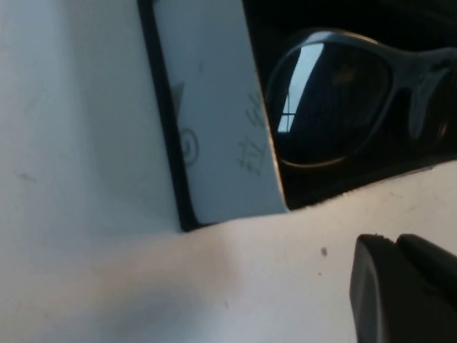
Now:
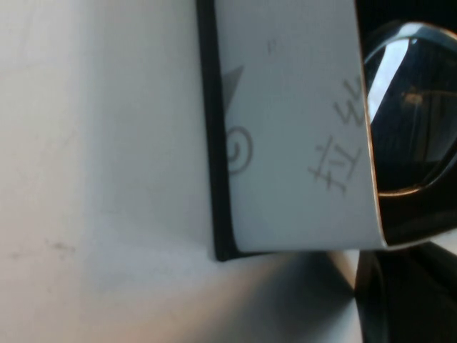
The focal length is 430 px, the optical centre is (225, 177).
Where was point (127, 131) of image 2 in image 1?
[100, 130]
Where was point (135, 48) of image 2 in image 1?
[109, 67]
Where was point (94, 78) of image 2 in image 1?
[76, 90]
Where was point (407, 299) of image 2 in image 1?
on the gripper
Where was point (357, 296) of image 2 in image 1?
on the gripper
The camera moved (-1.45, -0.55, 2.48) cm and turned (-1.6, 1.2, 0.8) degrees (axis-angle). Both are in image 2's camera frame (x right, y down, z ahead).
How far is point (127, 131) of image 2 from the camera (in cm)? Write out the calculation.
In image 1: (100, 130)
Lens distortion: small
Corrected for the turn = (100, 130) rotated by (1.6, -1.2, -0.8) degrees = (89, 119)
Parallax in x = 89 - 127 = -38 px
Pixels from centre = 89 - 225 = -136 px
Depth = (focal length * move right - pixels from centre * move ahead) / parallax = (430 * (-1.45) - (-136) * 2.48) / (-38) = (-623.5 - (-337.28)) / (-38) = -286.22 / (-38) = 7.5 cm
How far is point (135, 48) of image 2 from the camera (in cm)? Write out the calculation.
In image 1: (109, 67)
Lens distortion: small
Corrected for the turn = (109, 67) rotated by (1.6, -1.2, -0.8) degrees = (97, 55)
Parallax in x = 97 - 135 = -38 px
Pixels from centre = 97 - 225 = -128 px
Depth = (focal length * move right - pixels from centre * move ahead) / parallax = (430 * (-1.45) - (-128) * 2.48) / (-38) = (-623.5 - (-317.44)) / (-38) = -306.06 / (-38) = 8.1 cm
